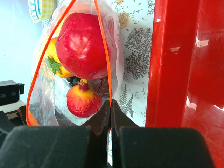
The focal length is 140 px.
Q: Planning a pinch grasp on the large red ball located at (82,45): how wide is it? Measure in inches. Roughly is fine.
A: Approx. 2 in
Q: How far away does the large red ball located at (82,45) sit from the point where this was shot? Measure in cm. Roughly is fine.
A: Approx. 14 cm
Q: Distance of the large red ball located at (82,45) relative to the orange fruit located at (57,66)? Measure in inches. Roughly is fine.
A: Approx. 5 in
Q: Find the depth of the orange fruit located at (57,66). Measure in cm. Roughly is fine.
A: Approx. 25 cm
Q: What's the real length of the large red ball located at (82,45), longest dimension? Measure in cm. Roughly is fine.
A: Approx. 8 cm
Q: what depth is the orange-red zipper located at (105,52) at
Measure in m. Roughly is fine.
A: Approx. 0.15 m
